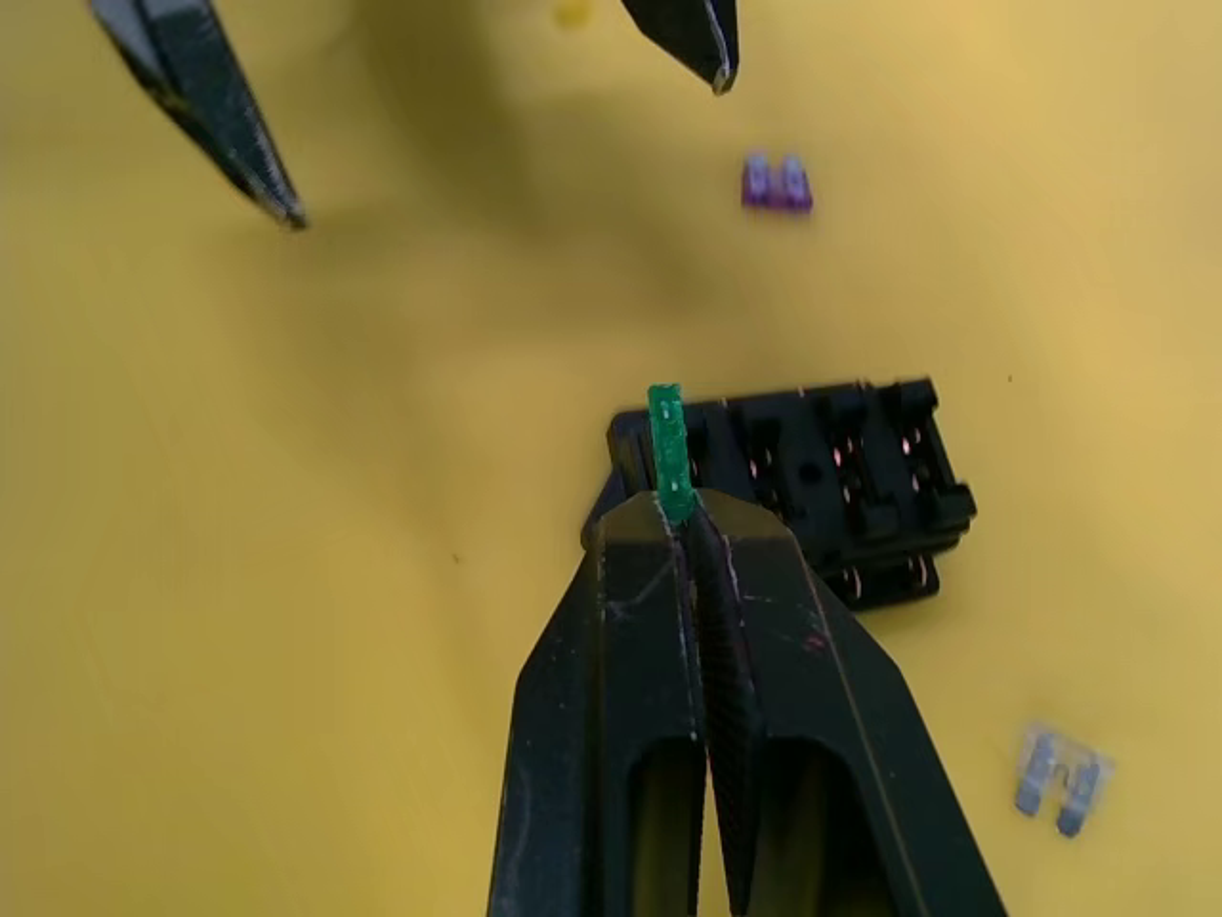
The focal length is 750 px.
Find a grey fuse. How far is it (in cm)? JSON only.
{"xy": [1062, 776], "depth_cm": 15.5}
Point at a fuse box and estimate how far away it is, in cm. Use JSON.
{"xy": [820, 488], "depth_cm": 14.3}
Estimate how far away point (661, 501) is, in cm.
9.1
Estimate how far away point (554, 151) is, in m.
0.190
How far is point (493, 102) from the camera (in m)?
0.190
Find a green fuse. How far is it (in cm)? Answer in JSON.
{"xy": [665, 444], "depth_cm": 10.1}
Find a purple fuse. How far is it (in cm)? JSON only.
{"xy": [776, 184], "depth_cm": 19.5}
